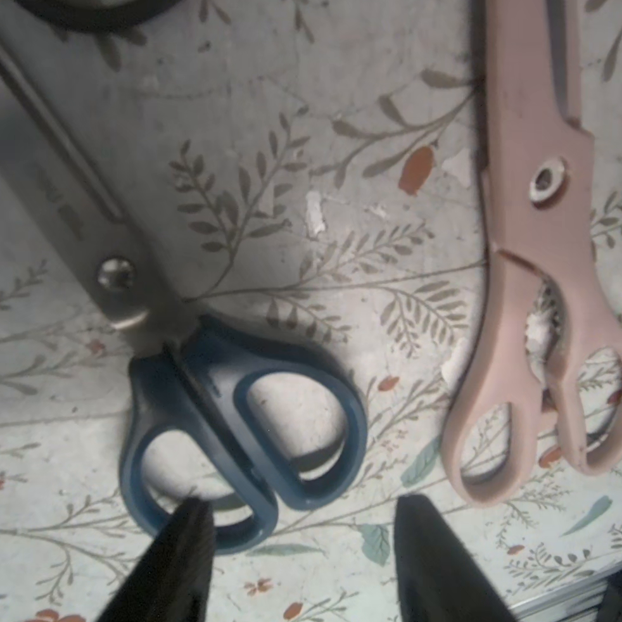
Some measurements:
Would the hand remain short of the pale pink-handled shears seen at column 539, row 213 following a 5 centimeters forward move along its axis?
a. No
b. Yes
a

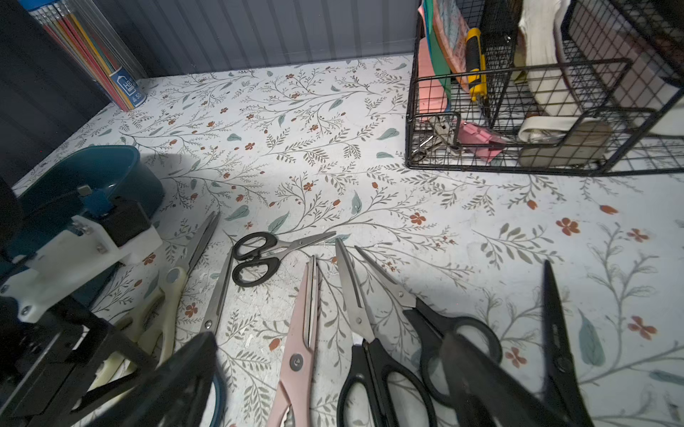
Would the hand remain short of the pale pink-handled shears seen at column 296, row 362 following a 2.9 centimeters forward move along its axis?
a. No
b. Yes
b

